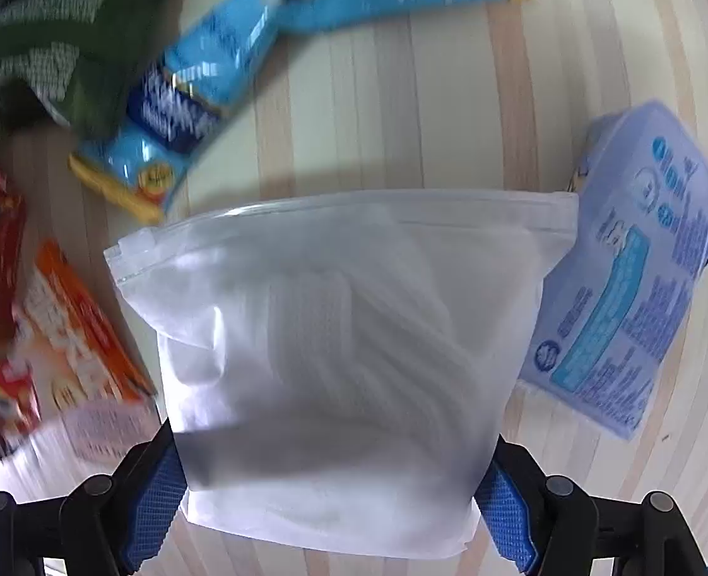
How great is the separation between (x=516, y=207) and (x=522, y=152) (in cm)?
4.8

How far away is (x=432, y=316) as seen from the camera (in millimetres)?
72

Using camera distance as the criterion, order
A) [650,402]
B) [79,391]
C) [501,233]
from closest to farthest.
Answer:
[501,233] < [79,391] < [650,402]

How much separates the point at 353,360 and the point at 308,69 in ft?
0.27

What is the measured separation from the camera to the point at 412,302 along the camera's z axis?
72 millimetres

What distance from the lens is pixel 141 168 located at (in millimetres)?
96

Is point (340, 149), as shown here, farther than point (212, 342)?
Yes

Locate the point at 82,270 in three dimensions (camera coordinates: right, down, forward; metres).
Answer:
(-0.092, -0.007, 0.110)

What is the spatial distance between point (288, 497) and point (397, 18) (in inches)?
5.22

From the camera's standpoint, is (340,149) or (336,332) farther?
(340,149)

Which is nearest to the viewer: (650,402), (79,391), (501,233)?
(501,233)

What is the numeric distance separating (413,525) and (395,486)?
1.3 cm

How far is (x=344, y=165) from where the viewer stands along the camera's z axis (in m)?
0.11

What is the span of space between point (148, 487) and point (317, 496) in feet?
0.13

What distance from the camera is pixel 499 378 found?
0.07 m

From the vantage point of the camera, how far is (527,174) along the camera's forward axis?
0.10 m

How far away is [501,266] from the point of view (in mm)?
70

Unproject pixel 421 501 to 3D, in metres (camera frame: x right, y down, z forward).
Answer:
(0.016, 0.049, 0.080)

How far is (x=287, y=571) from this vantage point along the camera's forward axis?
0.504 feet

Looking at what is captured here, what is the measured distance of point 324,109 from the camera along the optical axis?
0.10 meters

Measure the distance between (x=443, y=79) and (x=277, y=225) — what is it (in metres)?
0.07

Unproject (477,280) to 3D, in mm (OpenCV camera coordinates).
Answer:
(23, -1, 71)

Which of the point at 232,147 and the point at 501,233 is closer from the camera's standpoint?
the point at 501,233
